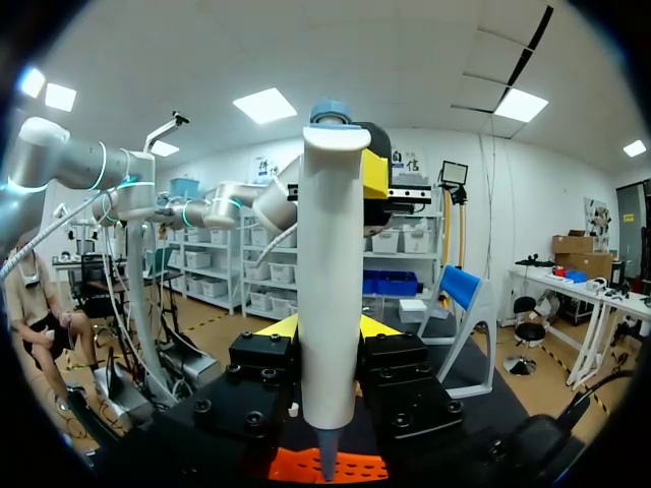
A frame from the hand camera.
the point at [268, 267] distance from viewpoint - 2.59 m.
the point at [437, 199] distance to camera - 1.98 m.
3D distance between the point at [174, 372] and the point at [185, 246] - 2.94 m.
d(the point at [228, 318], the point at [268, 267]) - 0.89 m.
